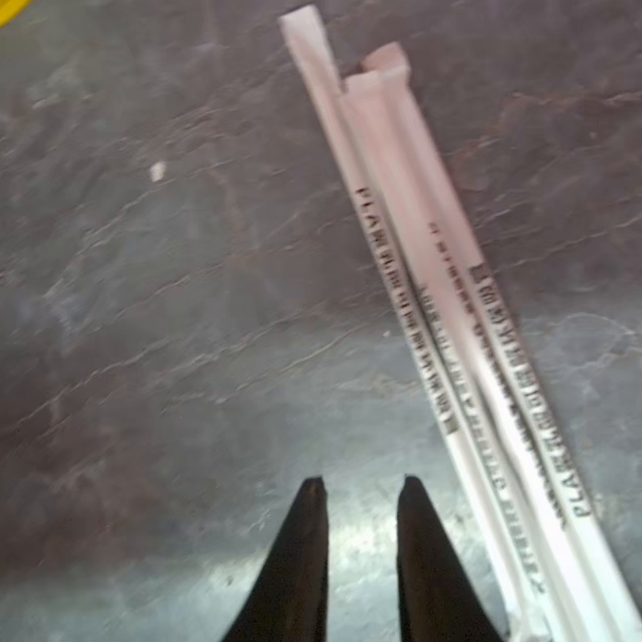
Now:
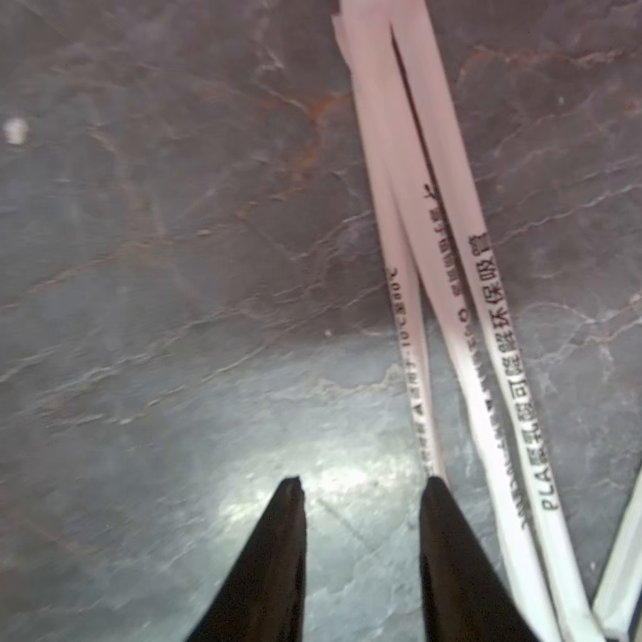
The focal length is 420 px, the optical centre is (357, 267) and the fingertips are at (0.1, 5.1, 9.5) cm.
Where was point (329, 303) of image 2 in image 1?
[387, 308]
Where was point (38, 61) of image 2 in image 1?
[177, 120]
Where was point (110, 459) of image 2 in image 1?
[207, 432]
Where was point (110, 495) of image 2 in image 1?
[205, 463]
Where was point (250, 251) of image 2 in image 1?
[324, 263]
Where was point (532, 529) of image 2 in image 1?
[570, 534]
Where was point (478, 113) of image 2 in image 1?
[517, 148]
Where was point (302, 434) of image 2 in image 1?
[363, 422]
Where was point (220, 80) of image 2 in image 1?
[306, 129]
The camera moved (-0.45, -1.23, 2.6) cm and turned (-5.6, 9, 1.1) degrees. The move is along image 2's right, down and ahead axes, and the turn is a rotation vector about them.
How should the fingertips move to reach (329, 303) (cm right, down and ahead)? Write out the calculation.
In image 1: (387, 308)
Lens distortion: small
With the camera's turn undone = (387, 308) rotated by (5.6, -9, -1.1) degrees = (321, 267)
Shift in y = 267 - 303 = -36 px
Pixels from centre = 267 - 267 = 0 px
Depth = (focal length * move down - pixels from centre * move ahead) / shift = (420 * (-1.23) - 0 * 2.6) / (-36) = (-516.6 - 0) / (-36) = -516.6 / (-36) = 14.4 cm
Right of the camera = (x - centre x) * depth / focal length = (329 - 357) * 14.4 / 420 = -1.0 cm
Down from the camera = (y - centre y) * depth / focal length = (303 - 267) * 14.4 / 420 = 1.2 cm
Offset = (right, down, depth) - fingertips = (-1.0, 1.2, 14.4) - (0.1, 5.1, 9.5) = (-1.1, -3.9, 4.9) cm
Between the fingers? no
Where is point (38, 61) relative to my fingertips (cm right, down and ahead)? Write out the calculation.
In image 1: (177, 120)
Lens distortion: small
With the camera's turn undone = (177, 120) rotated by (5.6, -9, -1.1) degrees = (79, 61)
Shift in x = 79 - 38 = 41 px
Pixels from centre = 79 - 357 = -278 px
Depth = (focal length * move right - pixels from centre * move ahead) / shift = (420 * (-0.45) - (-278) * 2.6) / 41 = (-189 - (-722.8)) / 41 = 533.8 / 41 = 13.0 cm
Right of the camera: about -9.9 cm
Down from the camera: about -6.0 cm
Offset = (right, down, depth) - fingertips = (-9.9, -6.0, 13.0) - (0.1, 5.1, 9.5) = (-10.0, -11.1, 3.5) cm
Between the fingers? no
